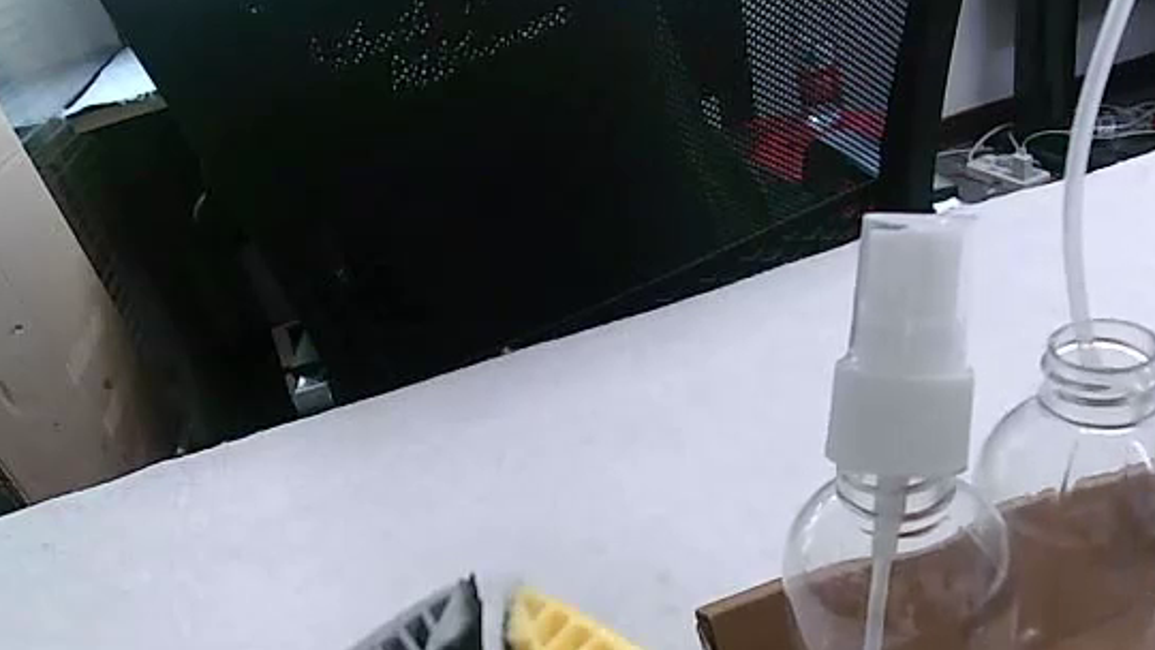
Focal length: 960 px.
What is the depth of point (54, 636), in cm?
38.3
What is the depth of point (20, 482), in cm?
107.3
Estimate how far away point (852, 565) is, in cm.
17.9
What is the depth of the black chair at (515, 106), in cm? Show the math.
Actual size ≈ 45.2 cm
Opposite edges: (206, 186), (927, 0)
Apparent size = √((927 − 206)² + (186 − 0)²) = 745 px
Depth = focal length × actual size / apparent size = 960 × 45.2 / 745 = 58.2 cm
